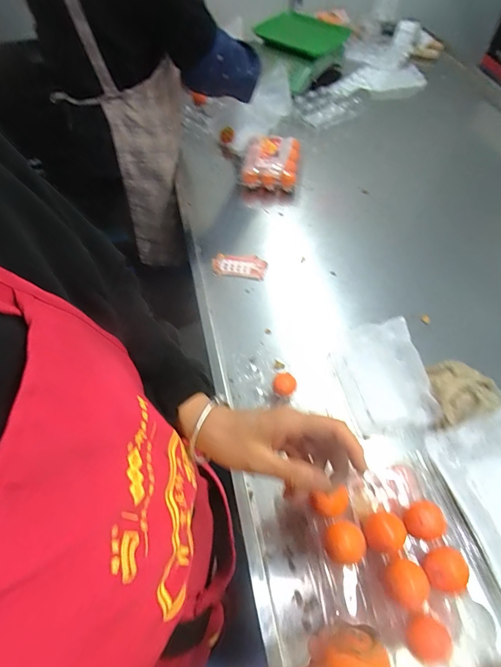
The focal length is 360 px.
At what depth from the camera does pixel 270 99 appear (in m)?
1.133

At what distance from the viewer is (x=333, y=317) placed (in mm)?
782

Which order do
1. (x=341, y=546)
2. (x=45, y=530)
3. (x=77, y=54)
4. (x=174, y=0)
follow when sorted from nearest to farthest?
(x=45, y=530), (x=341, y=546), (x=174, y=0), (x=77, y=54)

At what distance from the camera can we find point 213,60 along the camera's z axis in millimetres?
717

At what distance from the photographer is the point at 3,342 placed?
0.611 feet

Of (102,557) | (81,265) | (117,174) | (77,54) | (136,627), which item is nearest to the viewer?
(102,557)

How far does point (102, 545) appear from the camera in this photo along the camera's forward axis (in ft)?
0.675

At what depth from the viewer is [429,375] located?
621 mm

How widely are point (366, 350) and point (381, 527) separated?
33.7 centimetres

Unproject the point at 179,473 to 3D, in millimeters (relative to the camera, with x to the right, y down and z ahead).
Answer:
(-59, 116, 301)

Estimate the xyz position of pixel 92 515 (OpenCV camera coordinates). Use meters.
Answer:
(-0.088, 0.102, 0.203)

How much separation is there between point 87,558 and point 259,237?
2.682 ft

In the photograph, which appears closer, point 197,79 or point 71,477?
point 71,477

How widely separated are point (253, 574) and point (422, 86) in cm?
142.3

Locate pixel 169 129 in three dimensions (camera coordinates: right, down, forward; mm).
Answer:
(-191, -481, 862)

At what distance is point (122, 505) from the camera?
22.8cm

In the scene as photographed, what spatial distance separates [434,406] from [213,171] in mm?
793

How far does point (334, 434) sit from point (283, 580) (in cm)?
29.7

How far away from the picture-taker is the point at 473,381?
580 millimetres

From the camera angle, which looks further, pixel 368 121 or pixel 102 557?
pixel 368 121

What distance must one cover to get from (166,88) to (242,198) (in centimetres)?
29.0

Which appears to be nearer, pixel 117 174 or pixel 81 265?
pixel 81 265

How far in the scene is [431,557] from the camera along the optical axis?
374 mm
